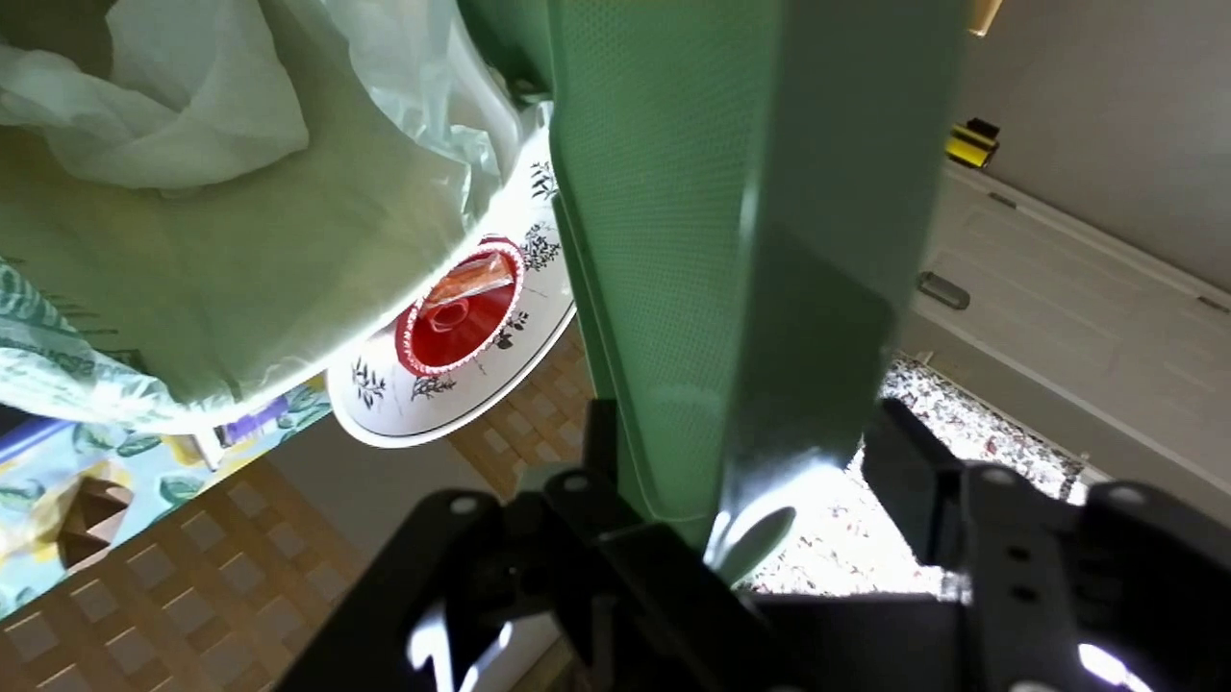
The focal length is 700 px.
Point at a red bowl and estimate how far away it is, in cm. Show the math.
Pixel: (442, 334)
Endpoints: (404, 366), (522, 260)
Apparent span = sqrt((522 - 404)^2 + (366 - 260)^2) = 159 px
Physical span: about 14.3 cm
Depth = focal length * physical span / apparent span = 700 * 14.3 / 159 = 63.0 cm
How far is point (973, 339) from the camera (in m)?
2.27
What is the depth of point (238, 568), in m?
0.77
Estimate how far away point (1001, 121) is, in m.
2.81
